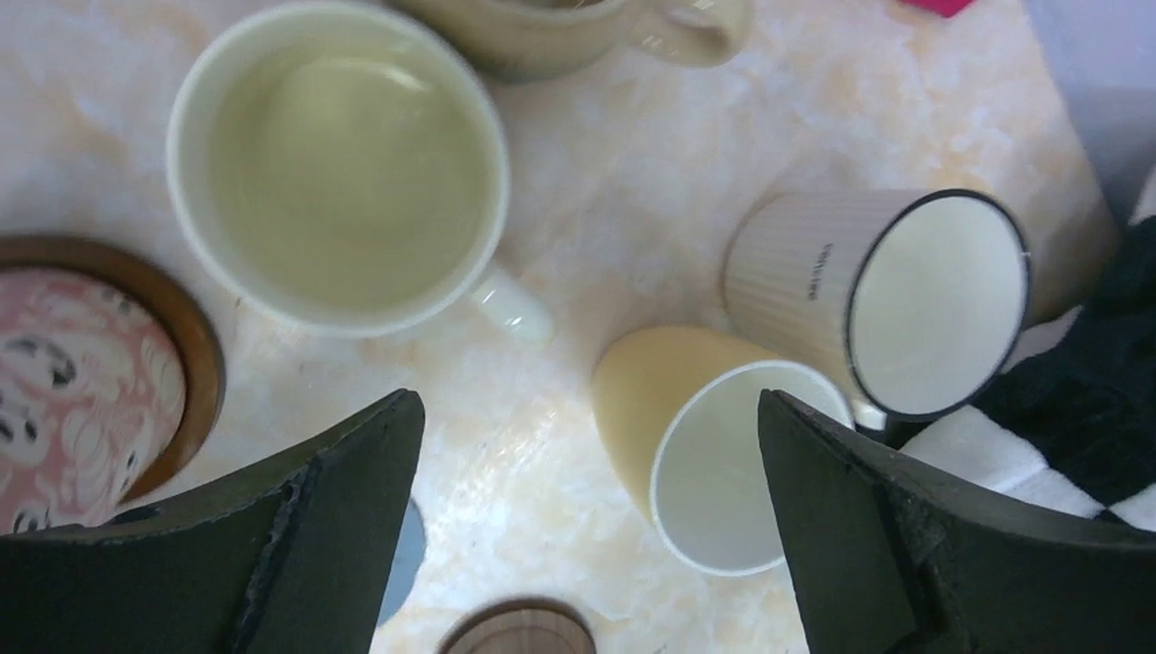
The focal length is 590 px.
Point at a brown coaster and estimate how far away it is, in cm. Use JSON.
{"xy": [524, 626], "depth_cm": 30.3}
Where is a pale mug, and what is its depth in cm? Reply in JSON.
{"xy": [901, 279], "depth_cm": 28.7}
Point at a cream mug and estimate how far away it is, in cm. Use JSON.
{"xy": [528, 40], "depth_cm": 17.2}
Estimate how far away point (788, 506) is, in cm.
12.6
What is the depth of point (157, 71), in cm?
21.3
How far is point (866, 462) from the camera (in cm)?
9.5
